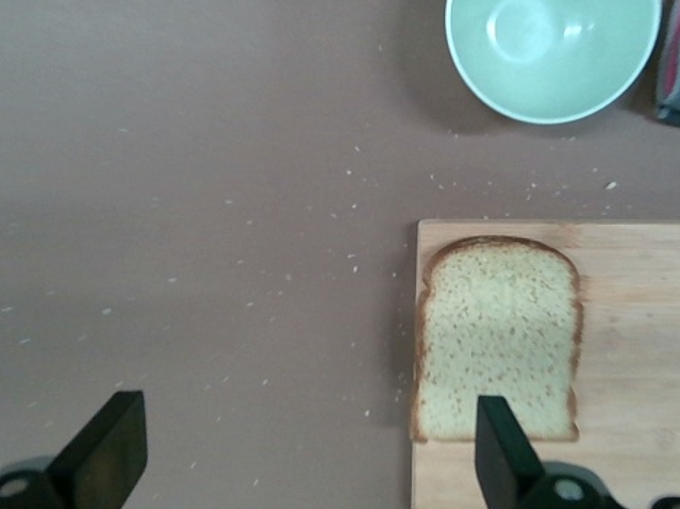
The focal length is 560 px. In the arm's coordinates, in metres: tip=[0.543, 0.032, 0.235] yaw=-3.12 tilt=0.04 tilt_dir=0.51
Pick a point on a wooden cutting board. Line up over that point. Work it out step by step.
Wooden cutting board: at (666, 347)
Spot straight below the gripper: (346, 244)
Gap right in the picture ≈ 0.220 m
Gap up in the picture ≈ -0.071 m
Picture right, in the arm's axes = (cos(yaw), sin(yaw)) = (cos(-3.12), sin(-3.12)) = (-1.000, -0.022)
Picture up, in the arm's axes = (-sin(yaw), cos(yaw)) = (0.022, -1.000)
Move = gap right × picture right + gap up × picture up = 0.220 × (-1.000, -0.022) + (-0.071) × (0.022, -1.000) = (-0.222, 0.066) m
Target = tip + move = (0.543, 0.032) + (-0.222, 0.066) = (0.321, 0.098) m
Length of the move = √((-0.222)² + 0.066²) = 0.232 m
Lined up to begin with (within 0.02 m)? 0.232 ≥ 0.02, so no
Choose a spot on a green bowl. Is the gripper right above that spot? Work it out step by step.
Green bowl: at (554, 2)
Spot straight below the gripper: (346, 244)
Gap right in the picture ≈ 0.132 m
Gap up in the picture ≈ 0.157 m
Picture right, in the arm's axes = (cos(yaw), sin(yaw)) = (cos(-3.12), sin(-3.12)) = (-1.000, -0.022)
Picture up, in the arm's axes = (-sin(yaw), cos(yaw)) = (0.022, -1.000)
Move = gap right × picture right + gap up × picture up = 0.132 × (-1.000, -0.022) + 0.157 × (0.022, -1.000) = (-0.129, -0.160) m
Target = tip + move = (0.543, 0.032) + (-0.129, -0.160) = (0.414, -0.128) m
Length of the move = √((-0.129)² + (-0.160)²) = 0.206 m
Lined up (within 0.02 m)? 0.206 ≥ 0.02, so no
